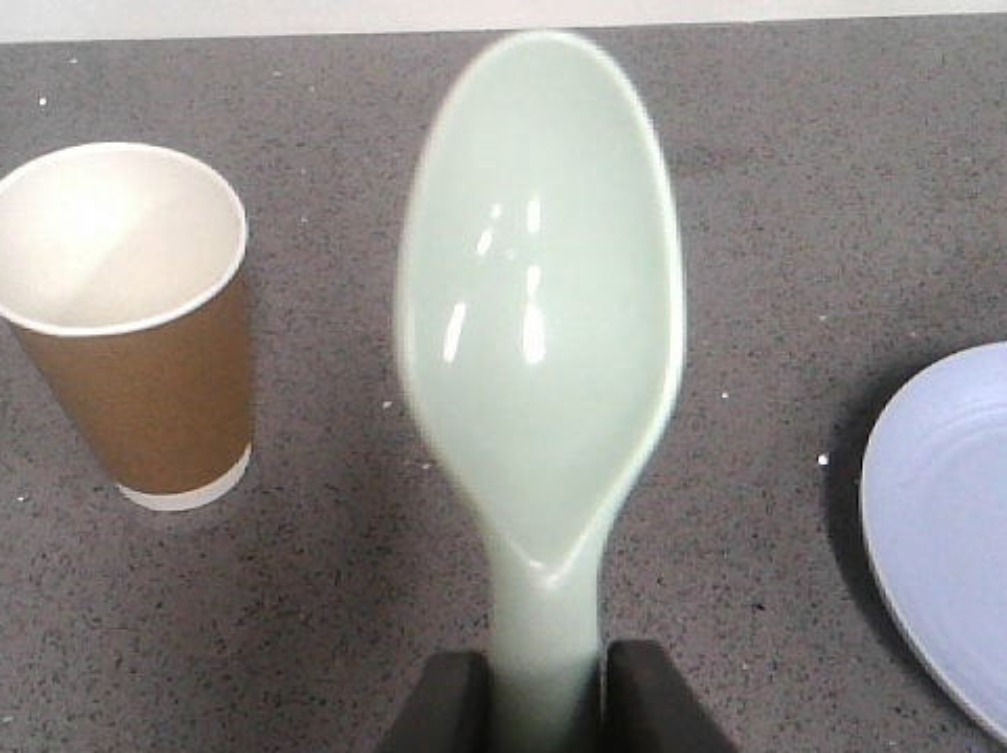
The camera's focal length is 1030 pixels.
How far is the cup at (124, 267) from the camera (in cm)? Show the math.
Real size ≈ 12.9 cm
Edges: (44, 156), (250, 441)
Size in the image = √((250 − 44)² + (441 − 156)²) = 352 px
Distance from the camera = focal length × real size / size in the image = 1030 × 12.9 / 352 = 37.7 cm
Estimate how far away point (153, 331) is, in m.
0.33
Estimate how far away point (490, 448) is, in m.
0.12
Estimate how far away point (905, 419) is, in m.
0.47
